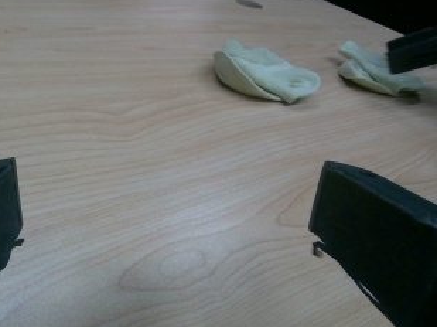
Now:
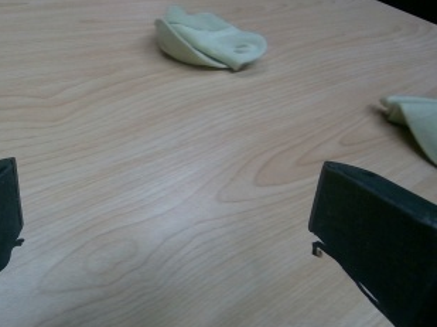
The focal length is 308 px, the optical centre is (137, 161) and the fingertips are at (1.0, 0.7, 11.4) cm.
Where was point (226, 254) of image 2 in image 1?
[286, 274]
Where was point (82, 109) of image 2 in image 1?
[149, 128]
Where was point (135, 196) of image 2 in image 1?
[200, 211]
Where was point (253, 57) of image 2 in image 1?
[307, 92]
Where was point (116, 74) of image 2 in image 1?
[178, 98]
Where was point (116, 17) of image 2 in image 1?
[175, 46]
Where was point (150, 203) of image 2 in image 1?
[216, 219]
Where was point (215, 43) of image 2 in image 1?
[270, 76]
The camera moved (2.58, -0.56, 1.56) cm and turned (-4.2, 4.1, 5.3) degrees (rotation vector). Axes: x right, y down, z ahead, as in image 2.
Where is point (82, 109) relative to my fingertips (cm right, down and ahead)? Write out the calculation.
In image 1: (149, 128)
Lens distortion: small
Corrected for the turn = (149, 128) rotated by (4.2, -4.1, -5.3) degrees = (123, 105)
Parallax in x = 123 − 82 = 41 px
Pixels from centre = 123 − 137 = -14 px
Depth = (focal length × move right − pixels from centre × move ahead) / parallax = (308 × 2.58 − (-14) × 1.56) / 41 = (794.64 − (-21.84)) / 41 = 816.48 / 41 = 19.9 cm
Right of the camera = (x − centre x) × depth / focal length = (82 − 137) × 19.9 / 308 = -3.6 cm
Down from the camera = (y − centre y) × depth / focal length = (109 − 161) × 19.9 / 308 = -3.4 cm
From the fingertips = (right, down, depth) − fingertips = (-3.6, -3.4, 19.9) − (1.0, 0.7, 11.4) = (-4.6, -4.1, 8.5) cm
Is that point where the fingertips would close? no
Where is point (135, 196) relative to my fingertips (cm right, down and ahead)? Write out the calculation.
In image 1: (200, 211)
Lens distortion: small
Corrected for the turn = (200, 211) rotated by (4.2, -4.1, -5.3) degrees = (180, 183)
Parallax in x = 180 − 135 = 45 px
Pixels from centre = 180 − 137 = 43 px
Depth = (focal length × move right − pixels from centre × move ahead) / parallax = (308 × 2.58 − 43 × 1.56) / 45 = (794.64 − 67.08) / 45 = 727.56 / 45 = 16.2 cm
Right of the camera = (x − centre x) × depth / focal length = (135 − 137) × 16.2 / 308 = -0.1 cm
Down from the camera = (y − centre y) × depth / focal length = (196 − 161) × 16.2 / 308 = 1.8 cm
From the fingertips = (right, down, depth) − fingertips = (-0.1, 1.8, 16.2) − (1.0, 0.7, 11.4) = (-1.1, 1.1, 4.8) cm
Is that point where the fingertips would close? no
